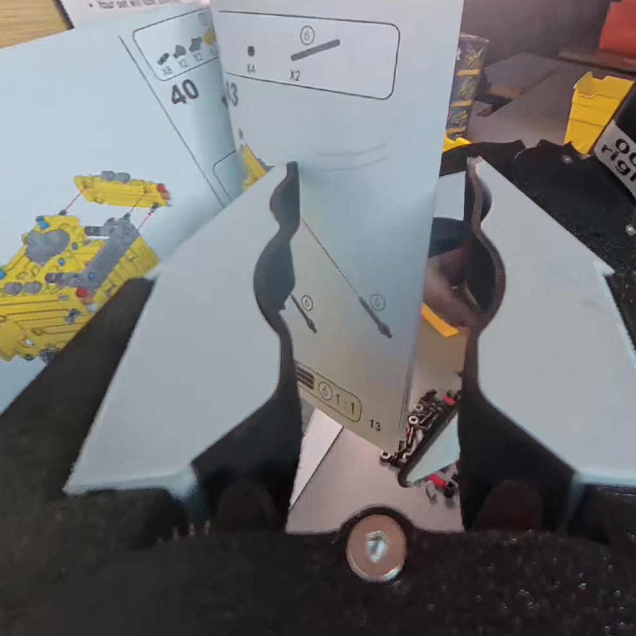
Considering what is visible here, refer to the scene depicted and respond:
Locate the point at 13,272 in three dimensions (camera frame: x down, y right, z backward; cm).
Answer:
(-1.5, -8.3, -15.9)

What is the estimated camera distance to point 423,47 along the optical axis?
0.362 ft

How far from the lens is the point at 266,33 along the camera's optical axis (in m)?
0.142

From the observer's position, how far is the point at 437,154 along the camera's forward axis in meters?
0.122

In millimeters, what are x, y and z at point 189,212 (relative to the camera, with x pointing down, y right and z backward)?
(-41, -46, -197)

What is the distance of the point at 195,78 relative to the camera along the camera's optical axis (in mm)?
191

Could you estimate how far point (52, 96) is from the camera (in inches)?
6.25

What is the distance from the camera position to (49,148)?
16.0cm

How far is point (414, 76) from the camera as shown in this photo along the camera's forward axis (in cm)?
11.6

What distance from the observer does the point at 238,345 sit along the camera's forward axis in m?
0.084

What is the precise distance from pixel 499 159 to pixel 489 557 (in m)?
0.214

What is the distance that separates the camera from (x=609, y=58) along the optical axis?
8.179 ft

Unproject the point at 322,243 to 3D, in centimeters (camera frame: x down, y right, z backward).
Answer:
(-2.5, 0.3, -16.7)
